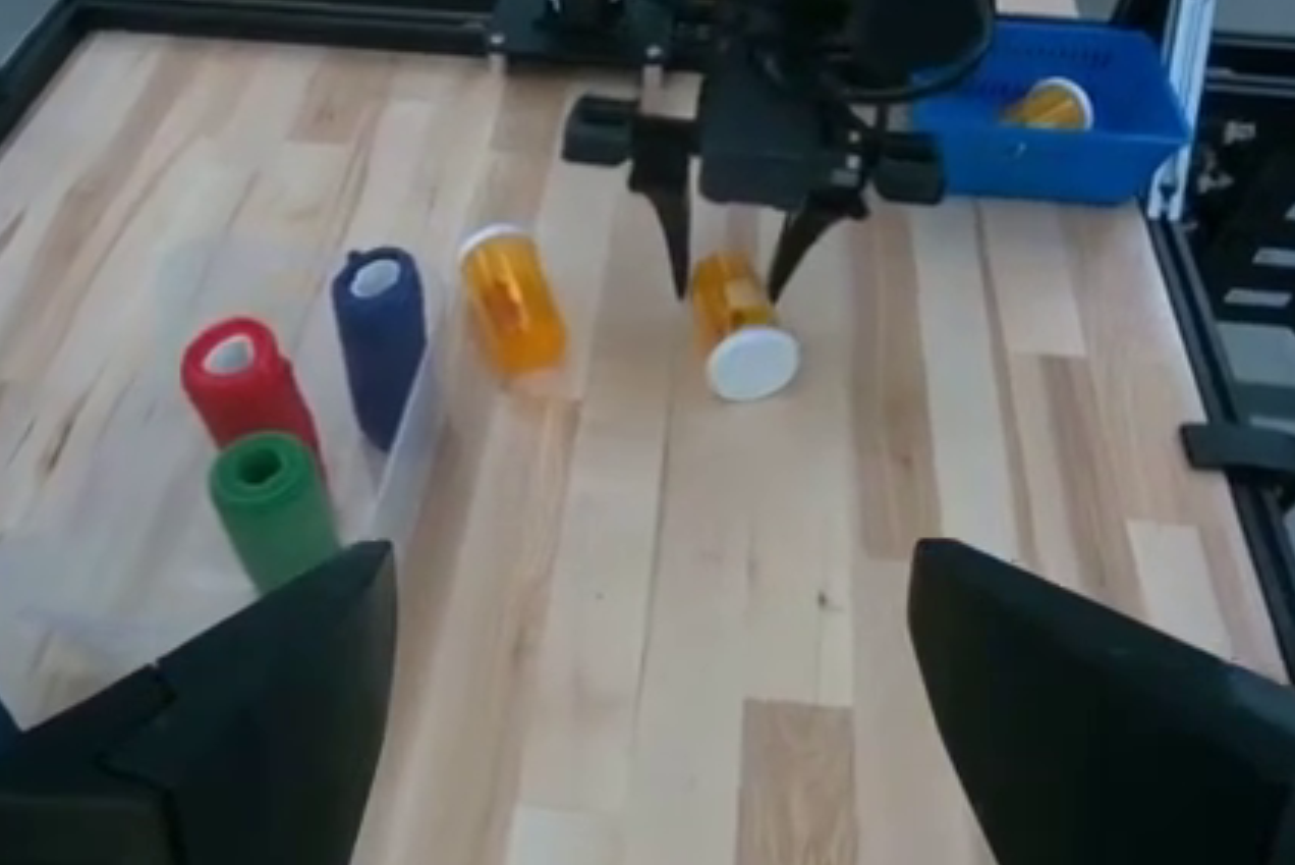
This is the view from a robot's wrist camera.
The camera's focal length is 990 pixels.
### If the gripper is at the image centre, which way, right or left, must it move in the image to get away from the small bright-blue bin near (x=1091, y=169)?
left

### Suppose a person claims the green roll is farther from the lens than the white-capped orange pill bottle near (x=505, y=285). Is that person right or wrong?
wrong

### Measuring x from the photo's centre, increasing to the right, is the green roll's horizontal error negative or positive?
negative

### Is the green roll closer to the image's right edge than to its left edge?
no

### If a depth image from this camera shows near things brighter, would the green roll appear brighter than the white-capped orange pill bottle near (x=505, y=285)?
yes

